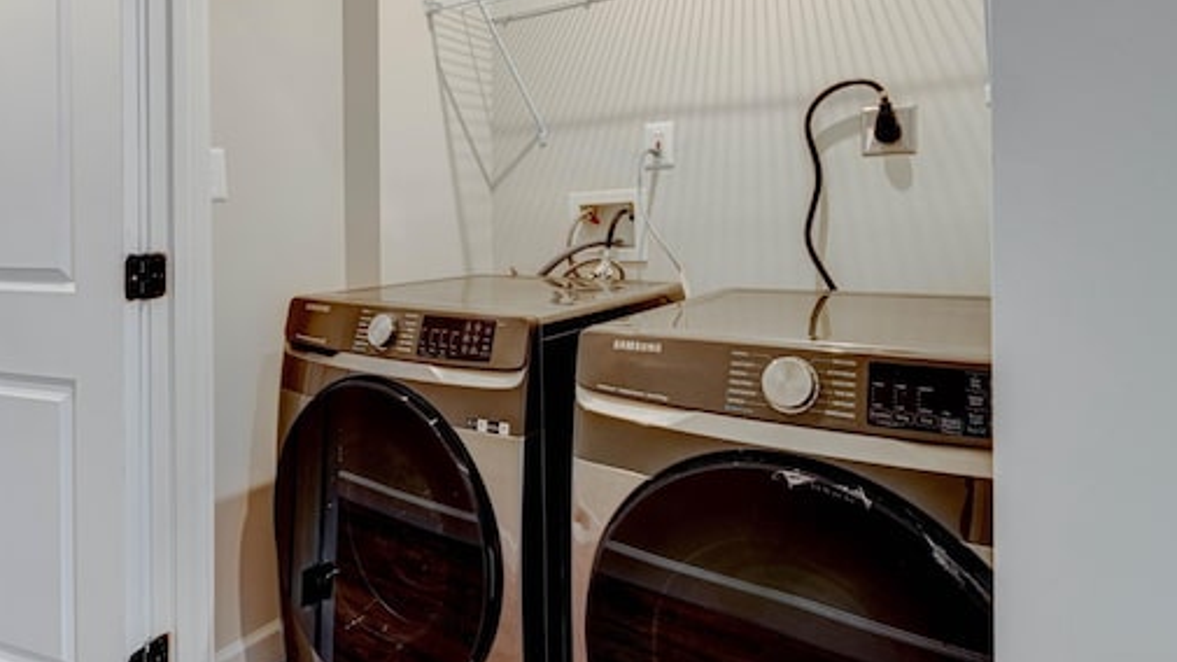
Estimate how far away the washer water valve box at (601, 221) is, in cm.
185.4
